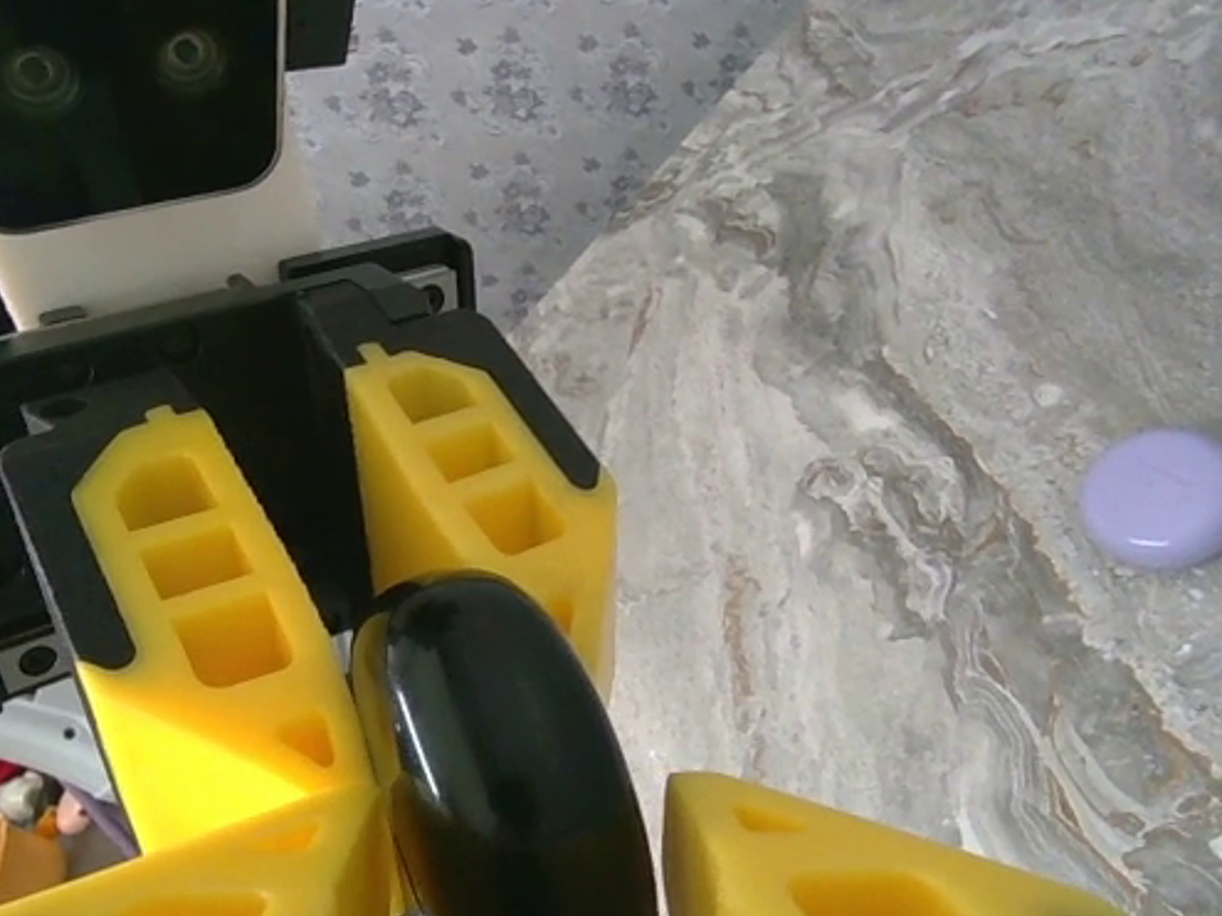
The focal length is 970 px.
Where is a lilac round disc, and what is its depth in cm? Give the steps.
Pixel: (1166, 497)
Edges: (1166, 428), (1166, 569)
Span in the image = 569 - 428 = 141 px
Real span ~ 4.8 cm
Depth = focal length * real span / span in the image = 970 * 4.8 / 141 = 33.0 cm
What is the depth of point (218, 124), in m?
0.13
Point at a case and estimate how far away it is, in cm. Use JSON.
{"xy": [512, 830], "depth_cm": 8.0}
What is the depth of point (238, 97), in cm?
12.8
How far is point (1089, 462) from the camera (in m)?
0.36
